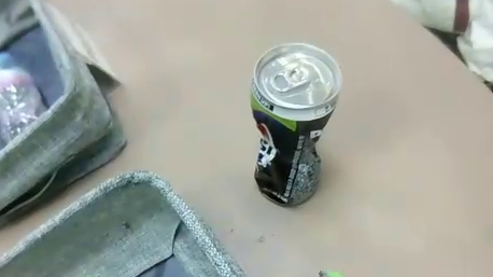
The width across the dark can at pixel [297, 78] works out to 45 millimeters.
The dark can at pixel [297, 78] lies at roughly 227 millimeters from the camera.
